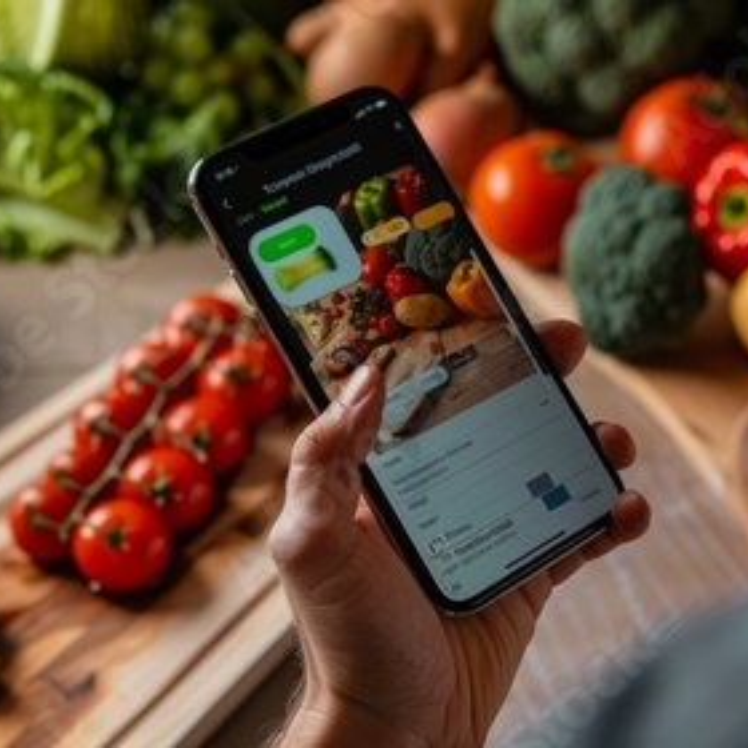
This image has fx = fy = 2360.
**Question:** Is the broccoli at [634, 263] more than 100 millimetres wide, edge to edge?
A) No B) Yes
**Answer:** A

